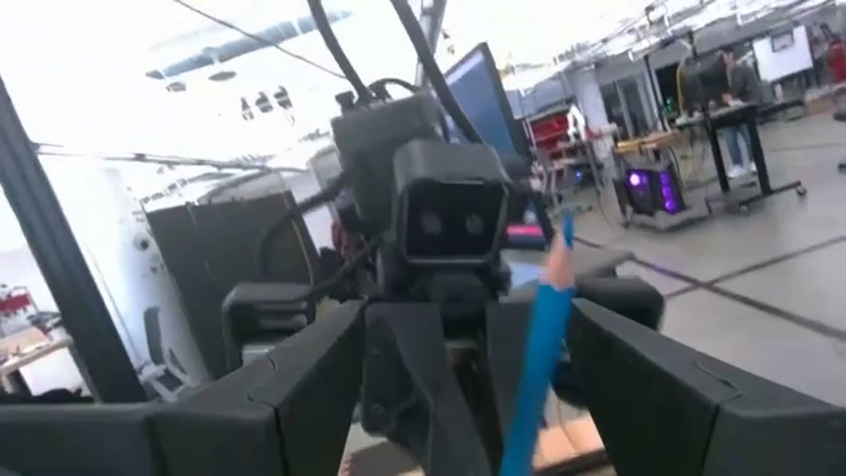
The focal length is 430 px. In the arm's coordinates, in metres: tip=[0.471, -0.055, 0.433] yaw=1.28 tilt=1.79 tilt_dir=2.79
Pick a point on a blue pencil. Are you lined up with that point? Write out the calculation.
Blue pencil: pixel (539, 360)
Where the gripper would land if it went straight down: (498, 438)
Offset right in the picture ≈ 0.014 m
Offset up in the picture ≈ -0.012 m, ignoring height (the point only appears above the landing spot because of the viewpoint)
Picture right, in the arm's axes = (cos(yaw), sin(yaw)) = (cos(1.28), sin(1.28)) = (0.287, 0.958)
Picture up, in the arm's axes = (-sin(yaw), cos(yaw)) = (-0.958, 0.287)
Move = offset right · picture right + offset up · picture up = 0.014 · (0.287, 0.958) + (-0.012) · (-0.958, 0.287) = (0.016, 0.010) m
Goal = tip + move = (0.471, -0.055) + (0.016, 0.010) = (0.487, -0.045) m
Distance to move = √(0.016² + 0.010²) = 0.019 m
Lined up (within 0.02 m)? 0.019 < 0.02, so yes
